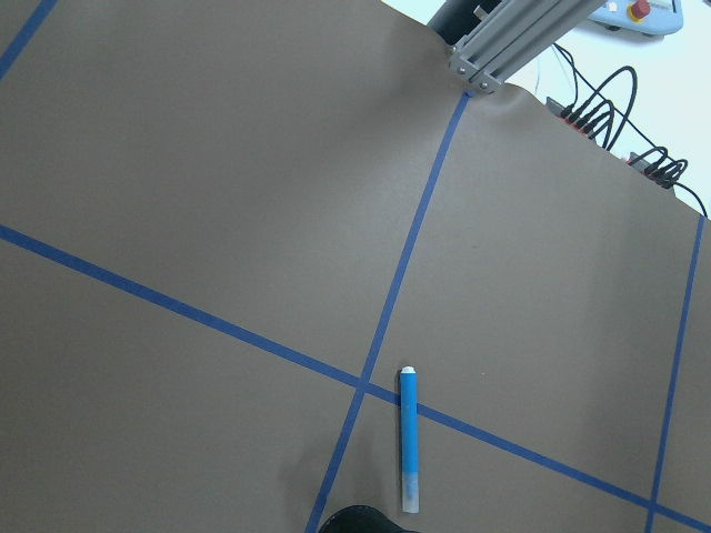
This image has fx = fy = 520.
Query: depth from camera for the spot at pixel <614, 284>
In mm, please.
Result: ~643 mm
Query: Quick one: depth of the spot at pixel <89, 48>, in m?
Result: ~0.458 m
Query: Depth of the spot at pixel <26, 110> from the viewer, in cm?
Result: ~43.1 cm
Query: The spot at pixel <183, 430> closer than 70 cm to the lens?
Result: yes
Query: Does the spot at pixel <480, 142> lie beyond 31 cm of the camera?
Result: yes
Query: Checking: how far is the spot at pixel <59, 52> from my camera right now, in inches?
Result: ~17.6 in
